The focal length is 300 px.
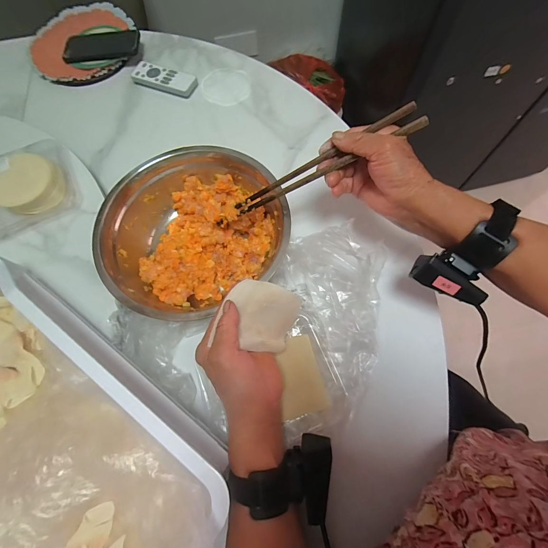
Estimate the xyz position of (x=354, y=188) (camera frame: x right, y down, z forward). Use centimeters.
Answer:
(9.2, -9.8, 34.1)

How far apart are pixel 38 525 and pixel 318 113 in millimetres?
613

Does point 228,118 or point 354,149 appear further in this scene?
point 228,118

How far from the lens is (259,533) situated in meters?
0.252

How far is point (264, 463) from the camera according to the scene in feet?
0.874

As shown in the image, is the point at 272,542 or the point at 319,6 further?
the point at 319,6

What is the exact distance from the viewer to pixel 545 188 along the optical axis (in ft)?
4.338

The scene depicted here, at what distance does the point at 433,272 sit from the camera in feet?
1.000

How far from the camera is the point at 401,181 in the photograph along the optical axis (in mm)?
279

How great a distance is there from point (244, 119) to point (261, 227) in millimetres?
225

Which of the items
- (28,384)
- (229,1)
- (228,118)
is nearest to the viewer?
(28,384)

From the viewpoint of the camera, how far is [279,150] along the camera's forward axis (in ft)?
1.580

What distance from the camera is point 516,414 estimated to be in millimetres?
1099

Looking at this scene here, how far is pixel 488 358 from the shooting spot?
116.7cm

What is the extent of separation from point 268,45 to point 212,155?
114.4 centimetres

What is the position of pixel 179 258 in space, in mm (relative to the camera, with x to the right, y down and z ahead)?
(-120, -19, 376)

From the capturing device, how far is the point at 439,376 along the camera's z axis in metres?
0.355

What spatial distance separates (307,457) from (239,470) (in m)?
0.070

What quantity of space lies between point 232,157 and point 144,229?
0.159 metres

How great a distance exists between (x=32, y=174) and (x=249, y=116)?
33.3cm

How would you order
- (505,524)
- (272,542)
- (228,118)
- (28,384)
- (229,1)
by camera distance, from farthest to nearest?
(229,1) → (228,118) → (28,384) → (272,542) → (505,524)

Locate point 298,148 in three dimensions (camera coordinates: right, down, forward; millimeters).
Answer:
(40, -202, 480)

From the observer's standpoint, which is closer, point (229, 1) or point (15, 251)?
point (15, 251)
